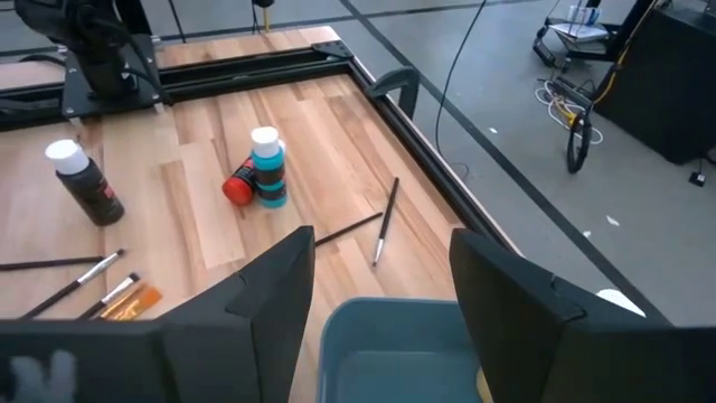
The spot at pixel <441, 365> and the spot at pixel <597, 103>: how much farther off is the second one? 178 cm.
which one closer to camera, the spot at pixel <531, 73> or the spot at pixel <307, 47>? The spot at pixel <307, 47>.
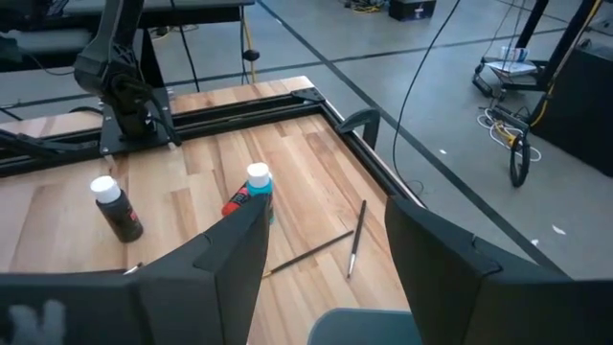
The spot at pixel <55, 139> and the spot at pixel <585, 271>: how much farther off is the second one? 79 cm.
which one closer to camera, the spot at pixel <430, 59> or the spot at pixel <408, 138>? The spot at pixel <408, 138>.
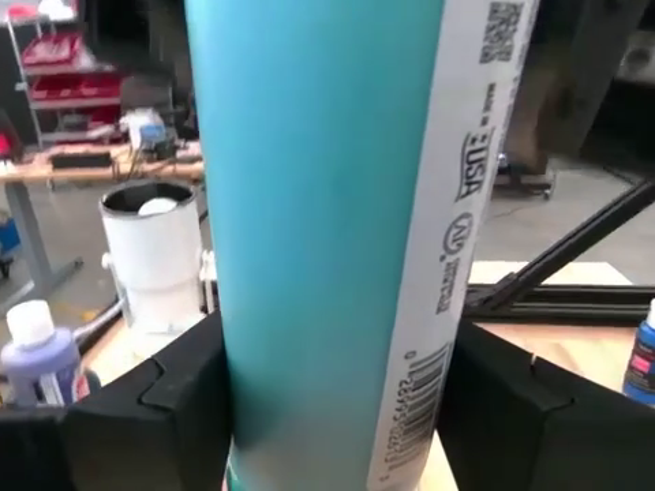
which one closer to camera, the spot at pixel <4, 288> or the spot at pixel <546, 66>? The spot at pixel <546, 66>.
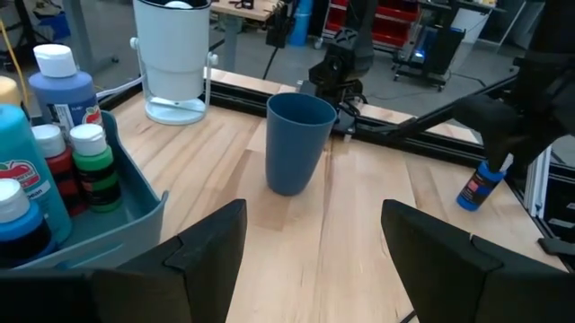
which one closer to camera, the spot at pixel <48, 34> or the spot at pixel <257, 184>? The spot at pixel <257, 184>.
